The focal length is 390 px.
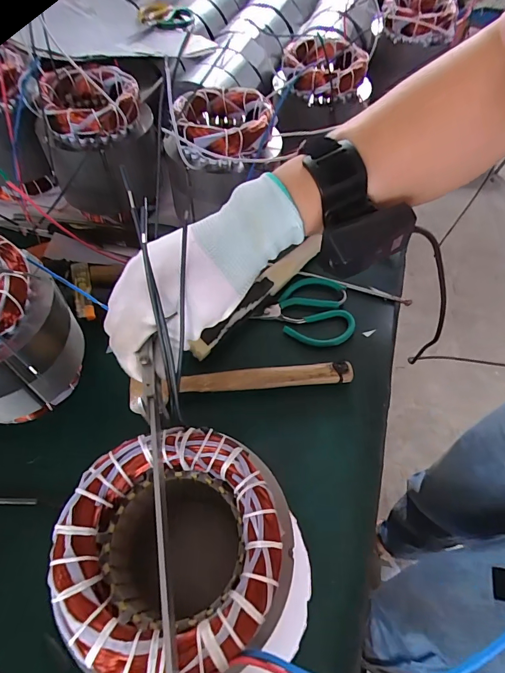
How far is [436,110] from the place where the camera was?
0.270 m

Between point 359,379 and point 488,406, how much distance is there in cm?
101.5

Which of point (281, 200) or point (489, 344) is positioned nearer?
point (281, 200)

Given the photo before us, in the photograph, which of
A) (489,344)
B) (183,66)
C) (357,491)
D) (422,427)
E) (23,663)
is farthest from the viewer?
(489,344)

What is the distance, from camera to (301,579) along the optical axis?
37.4cm

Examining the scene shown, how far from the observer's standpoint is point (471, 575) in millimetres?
476

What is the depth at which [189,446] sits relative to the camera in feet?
0.844

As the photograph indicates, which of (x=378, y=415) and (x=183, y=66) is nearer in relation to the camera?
(x=378, y=415)

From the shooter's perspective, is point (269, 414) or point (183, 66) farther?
point (183, 66)

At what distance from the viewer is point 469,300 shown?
168.7 centimetres

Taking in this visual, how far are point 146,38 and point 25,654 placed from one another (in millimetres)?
900

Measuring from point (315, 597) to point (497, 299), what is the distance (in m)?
1.759

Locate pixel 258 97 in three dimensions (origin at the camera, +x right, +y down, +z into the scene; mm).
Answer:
(8, -319, 518)

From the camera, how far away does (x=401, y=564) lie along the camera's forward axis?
1.010 metres

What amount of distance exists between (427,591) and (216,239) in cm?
54.6

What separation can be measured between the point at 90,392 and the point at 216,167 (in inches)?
12.81

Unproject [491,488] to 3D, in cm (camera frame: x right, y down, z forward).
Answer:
(33.4, 21.3, 54.3)

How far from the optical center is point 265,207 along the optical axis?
0.862 ft

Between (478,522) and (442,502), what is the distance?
0.058 meters

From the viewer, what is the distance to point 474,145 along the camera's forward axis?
0.271 metres

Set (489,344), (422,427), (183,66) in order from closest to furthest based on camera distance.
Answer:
(183,66), (422,427), (489,344)

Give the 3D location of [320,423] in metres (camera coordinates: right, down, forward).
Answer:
(0.085, 0.107, 0.480)

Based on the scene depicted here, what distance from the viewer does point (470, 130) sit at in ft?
0.881
